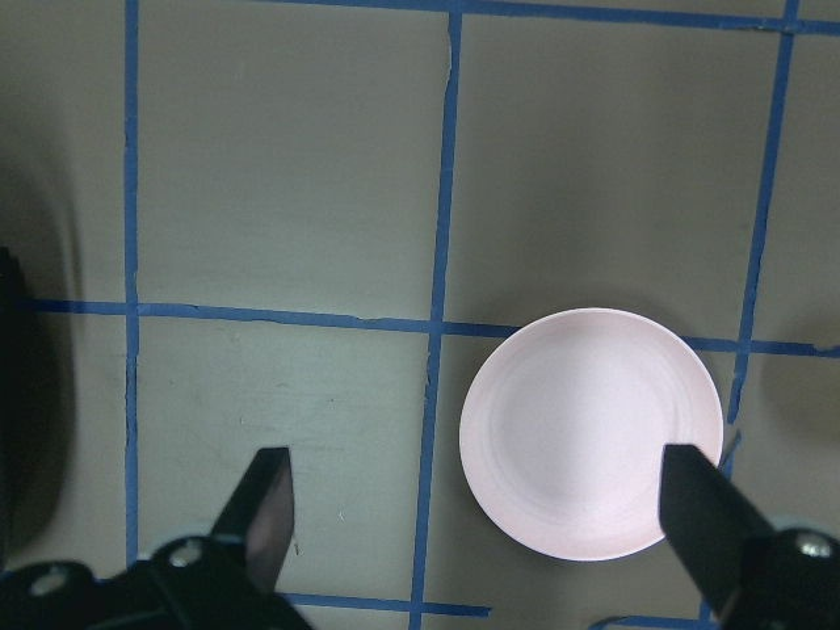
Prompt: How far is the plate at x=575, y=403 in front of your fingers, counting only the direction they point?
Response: 0.314 m.

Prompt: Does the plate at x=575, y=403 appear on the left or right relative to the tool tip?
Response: Right.

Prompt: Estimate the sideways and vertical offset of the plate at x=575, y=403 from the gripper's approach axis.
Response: Right 0.096 m; down 0.099 m.

